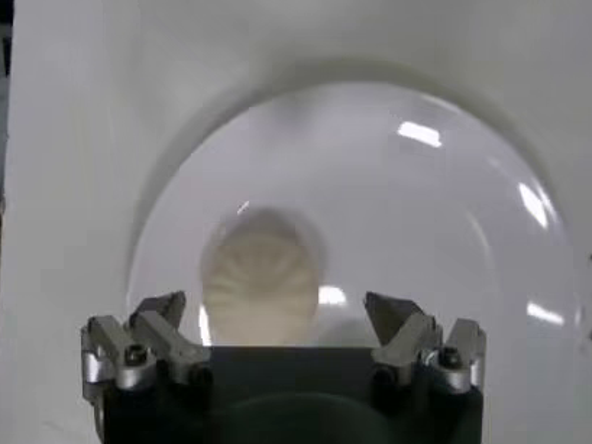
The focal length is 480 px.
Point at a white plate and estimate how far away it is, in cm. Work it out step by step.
Location: (417, 194)
Endpoints: (180, 168), (575, 317)
Size in the image = √((575 − 180)² + (317 − 168)²) = 422 px
Physical size ≈ 30.0 cm
Depth = focal length × physical size ÷ size in the image = 480 × 30.0 ÷ 422 = 34.1 cm
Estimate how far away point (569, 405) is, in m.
0.343
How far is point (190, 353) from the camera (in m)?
0.150
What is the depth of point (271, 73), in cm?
34.4
